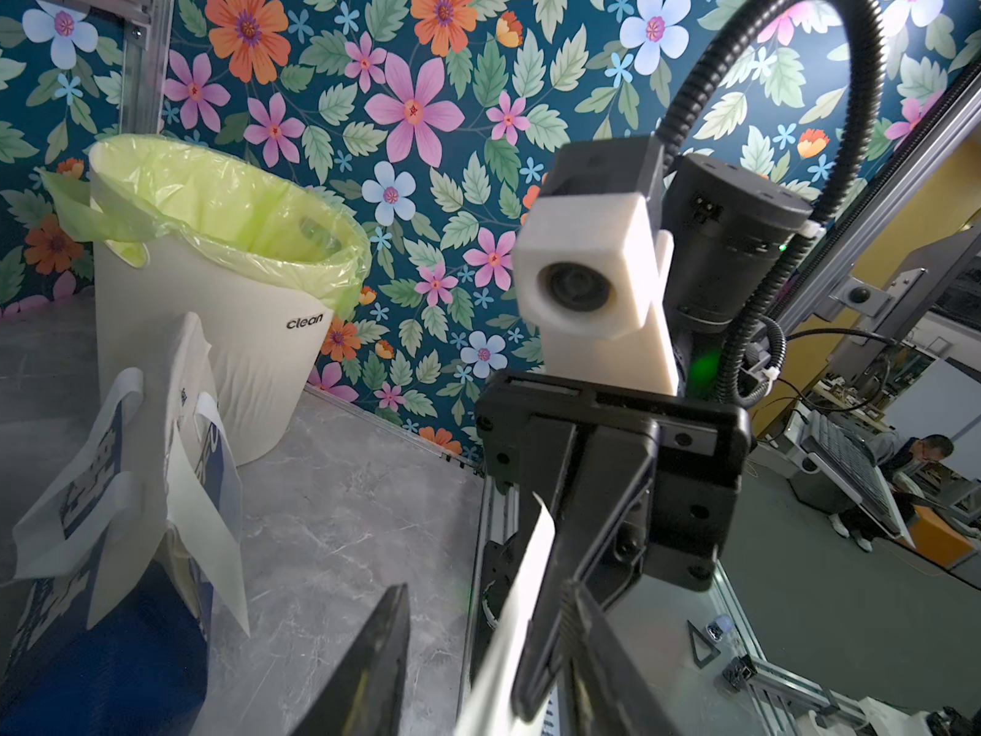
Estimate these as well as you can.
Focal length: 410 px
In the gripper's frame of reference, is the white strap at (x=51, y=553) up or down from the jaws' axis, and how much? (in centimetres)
Down 12.8 centimetres.

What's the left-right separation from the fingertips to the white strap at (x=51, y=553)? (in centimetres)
Left 28.1 centimetres.

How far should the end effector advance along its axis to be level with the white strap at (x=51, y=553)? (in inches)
4.8 inches.

